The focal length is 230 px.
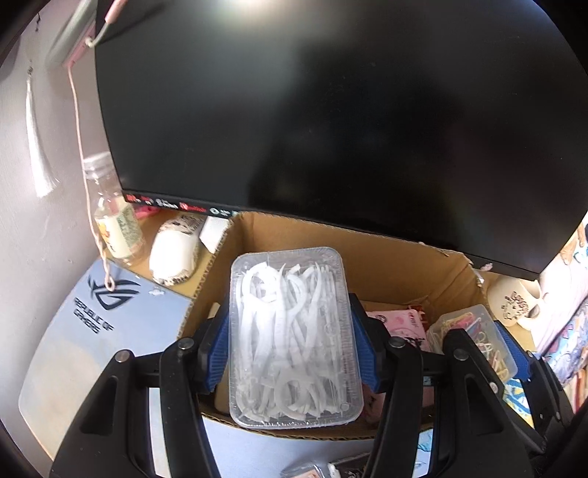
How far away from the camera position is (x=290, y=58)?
0.344 feet

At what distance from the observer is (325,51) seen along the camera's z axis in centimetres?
9.9

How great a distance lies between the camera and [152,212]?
1.096 ft

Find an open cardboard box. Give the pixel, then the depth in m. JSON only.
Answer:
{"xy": [386, 265], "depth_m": 0.207}

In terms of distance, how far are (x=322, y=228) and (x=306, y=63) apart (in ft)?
0.416

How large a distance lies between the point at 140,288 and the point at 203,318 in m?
0.162

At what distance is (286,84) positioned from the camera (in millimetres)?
118

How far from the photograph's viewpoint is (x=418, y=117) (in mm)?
117

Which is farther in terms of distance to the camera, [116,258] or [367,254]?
[116,258]

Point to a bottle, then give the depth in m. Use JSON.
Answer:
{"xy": [117, 224], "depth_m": 0.211}

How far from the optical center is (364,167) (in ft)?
0.504

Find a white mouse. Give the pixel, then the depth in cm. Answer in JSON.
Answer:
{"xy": [173, 253], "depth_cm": 24.4}

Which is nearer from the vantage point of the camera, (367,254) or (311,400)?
(311,400)

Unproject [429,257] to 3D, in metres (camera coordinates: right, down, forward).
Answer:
(0.136, 0.015, 0.192)

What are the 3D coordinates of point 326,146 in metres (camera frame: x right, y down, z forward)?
(0.025, -0.066, 0.147)

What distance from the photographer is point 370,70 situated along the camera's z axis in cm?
10.2

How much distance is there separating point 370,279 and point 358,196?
0.096 metres

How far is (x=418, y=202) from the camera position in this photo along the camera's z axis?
16.5 cm

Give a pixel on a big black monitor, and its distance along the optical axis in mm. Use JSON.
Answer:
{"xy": [330, 110], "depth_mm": 128}

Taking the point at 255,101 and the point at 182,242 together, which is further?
the point at 182,242

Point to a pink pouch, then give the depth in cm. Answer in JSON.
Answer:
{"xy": [401, 323], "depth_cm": 18.9}

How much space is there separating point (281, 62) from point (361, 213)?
0.434 ft
